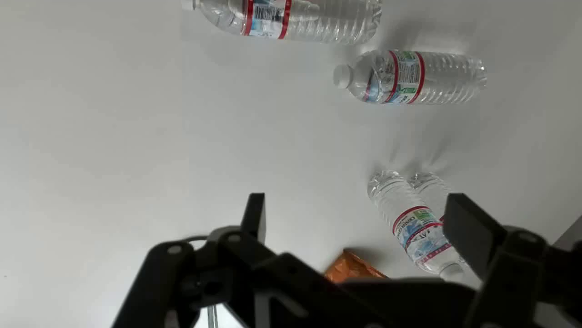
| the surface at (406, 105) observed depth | 49.0 centimeters |
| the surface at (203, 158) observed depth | 44.8 centimeters |
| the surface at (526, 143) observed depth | 59.8 centimeters |
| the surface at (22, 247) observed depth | 44.5 centimeters |
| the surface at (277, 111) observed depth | 44.1 centimeters |
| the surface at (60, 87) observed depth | 35.5 centimeters |
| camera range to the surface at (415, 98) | 41.3 centimeters |
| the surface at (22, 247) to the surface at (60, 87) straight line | 24.1 centimeters |
